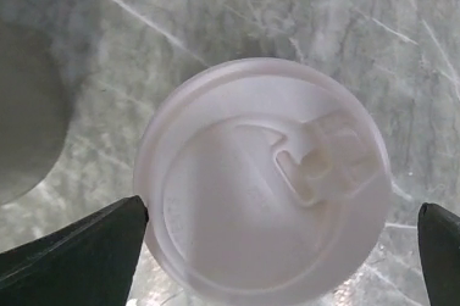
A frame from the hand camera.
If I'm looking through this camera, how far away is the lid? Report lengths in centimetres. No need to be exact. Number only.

15

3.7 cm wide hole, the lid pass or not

No.

